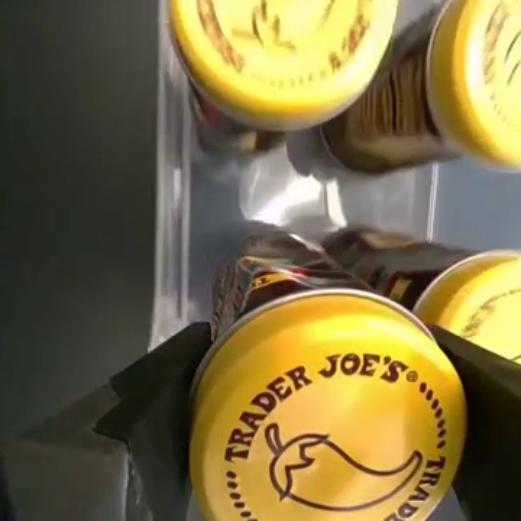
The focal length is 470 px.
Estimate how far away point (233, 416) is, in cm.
7.5
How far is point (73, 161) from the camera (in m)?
0.205
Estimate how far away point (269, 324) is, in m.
0.078
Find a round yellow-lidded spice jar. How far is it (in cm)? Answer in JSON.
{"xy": [329, 420], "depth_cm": 7.7}
